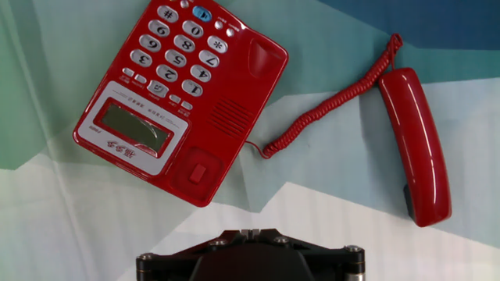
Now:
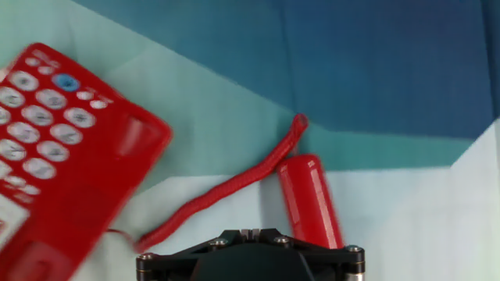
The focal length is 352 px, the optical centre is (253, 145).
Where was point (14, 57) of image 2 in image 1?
out of view
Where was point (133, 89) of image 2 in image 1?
[250, 20]
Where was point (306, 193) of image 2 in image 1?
[406, 100]
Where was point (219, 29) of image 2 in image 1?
out of view
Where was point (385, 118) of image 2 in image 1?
[467, 34]
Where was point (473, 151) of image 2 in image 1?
out of view
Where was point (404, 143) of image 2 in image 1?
[482, 55]
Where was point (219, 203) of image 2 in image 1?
[326, 116]
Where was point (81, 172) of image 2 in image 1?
[223, 90]
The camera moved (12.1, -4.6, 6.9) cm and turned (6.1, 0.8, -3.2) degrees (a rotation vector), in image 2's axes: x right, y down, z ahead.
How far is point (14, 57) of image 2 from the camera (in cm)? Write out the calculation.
In image 1: out of view, so can't triangulate
Depth ≈ 35.4 cm
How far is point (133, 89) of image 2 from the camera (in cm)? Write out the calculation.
In image 1: (250, 20)
Lens distortion: small
Corrected for the turn = (250, 20) rotated by (-6.1, -0.8, 3.2) degrees = (251, 61)
Parallax in x = 251 - 133 = 118 px
Pixels from centre = 251 - 253 = -2 px
Depth = (focal length * move right - pixels from centre * move ahead) / parallax = (352 * 12.1 - (-2) * 6.9) / 118 = (4259.2 - (-13.8)) / 118 = 4273 / 118 = 36.2 cm
